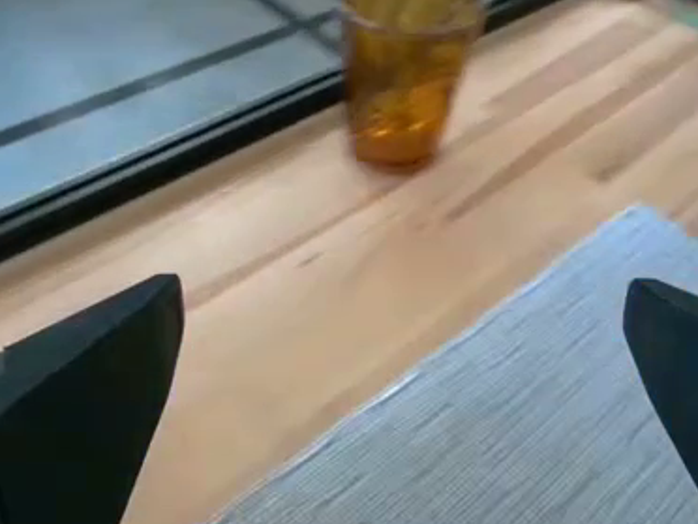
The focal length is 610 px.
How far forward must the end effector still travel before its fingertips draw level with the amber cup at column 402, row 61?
0.294 m
